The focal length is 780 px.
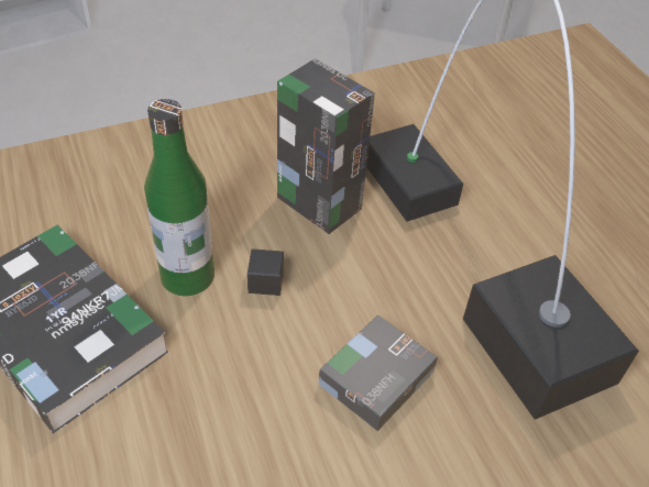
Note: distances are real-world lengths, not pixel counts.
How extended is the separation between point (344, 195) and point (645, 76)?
0.539 m

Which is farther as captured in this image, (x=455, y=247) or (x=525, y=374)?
(x=455, y=247)

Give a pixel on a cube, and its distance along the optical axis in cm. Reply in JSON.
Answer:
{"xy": [265, 272], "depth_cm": 81.5}

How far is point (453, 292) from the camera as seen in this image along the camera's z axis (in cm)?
85.3

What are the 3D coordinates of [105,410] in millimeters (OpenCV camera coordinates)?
(-211, 161, 738)

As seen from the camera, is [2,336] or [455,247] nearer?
[2,336]

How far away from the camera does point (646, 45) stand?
8.150 ft

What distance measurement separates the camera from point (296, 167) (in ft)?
2.863

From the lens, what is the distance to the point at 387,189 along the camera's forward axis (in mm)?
940

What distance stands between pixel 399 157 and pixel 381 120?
12.5 centimetres

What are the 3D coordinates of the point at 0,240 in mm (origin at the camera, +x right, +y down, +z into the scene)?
(-371, -4, 875)

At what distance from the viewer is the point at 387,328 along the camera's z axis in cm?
78.3

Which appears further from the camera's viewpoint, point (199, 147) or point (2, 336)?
point (199, 147)

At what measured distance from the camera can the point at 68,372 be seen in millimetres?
723

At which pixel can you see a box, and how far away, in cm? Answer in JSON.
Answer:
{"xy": [377, 372], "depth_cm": 74.8}

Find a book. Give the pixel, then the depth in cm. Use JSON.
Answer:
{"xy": [56, 325], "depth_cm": 75.7}

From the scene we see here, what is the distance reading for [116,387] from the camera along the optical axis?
0.754 meters

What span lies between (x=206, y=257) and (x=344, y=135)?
19.2 centimetres

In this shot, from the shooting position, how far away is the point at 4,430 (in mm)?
719

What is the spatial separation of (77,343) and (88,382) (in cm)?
4.7
